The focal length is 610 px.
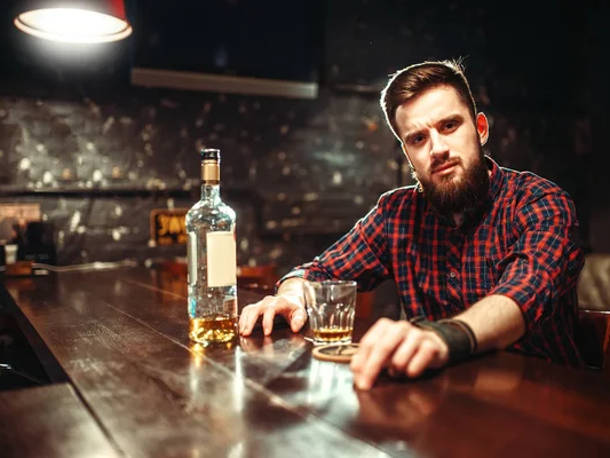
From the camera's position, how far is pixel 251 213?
12.3ft

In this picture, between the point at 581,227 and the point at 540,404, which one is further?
the point at 581,227

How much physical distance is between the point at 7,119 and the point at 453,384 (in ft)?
9.69

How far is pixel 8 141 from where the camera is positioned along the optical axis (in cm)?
314

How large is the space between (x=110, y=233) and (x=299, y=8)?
1.82 metres

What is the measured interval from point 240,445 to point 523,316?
2.22 ft

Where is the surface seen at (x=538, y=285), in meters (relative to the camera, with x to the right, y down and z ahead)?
(0.45, 0.11, 1.19)

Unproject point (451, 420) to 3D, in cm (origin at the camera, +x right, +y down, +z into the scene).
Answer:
(17, 22, 71)

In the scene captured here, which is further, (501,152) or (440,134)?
(501,152)

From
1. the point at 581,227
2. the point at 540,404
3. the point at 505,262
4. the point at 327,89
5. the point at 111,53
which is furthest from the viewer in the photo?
the point at 581,227

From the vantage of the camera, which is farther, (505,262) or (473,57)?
(473,57)

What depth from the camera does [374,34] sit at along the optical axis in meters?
4.09

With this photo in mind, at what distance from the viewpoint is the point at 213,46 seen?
3.59 m

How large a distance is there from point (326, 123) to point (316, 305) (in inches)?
116

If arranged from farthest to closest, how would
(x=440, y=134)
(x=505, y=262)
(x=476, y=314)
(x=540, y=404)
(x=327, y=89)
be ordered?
1. (x=327, y=89)
2. (x=440, y=134)
3. (x=505, y=262)
4. (x=476, y=314)
5. (x=540, y=404)

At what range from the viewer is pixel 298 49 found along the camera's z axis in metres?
3.84

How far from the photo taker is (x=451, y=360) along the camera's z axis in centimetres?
94

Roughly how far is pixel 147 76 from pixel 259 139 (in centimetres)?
75

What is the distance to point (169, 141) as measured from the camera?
351 cm

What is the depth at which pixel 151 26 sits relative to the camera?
3416 millimetres

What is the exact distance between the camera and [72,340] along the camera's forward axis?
4.00 feet

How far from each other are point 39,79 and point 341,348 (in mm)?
2747

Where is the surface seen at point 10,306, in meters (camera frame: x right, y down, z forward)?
(-0.94, 0.25, 1.97)
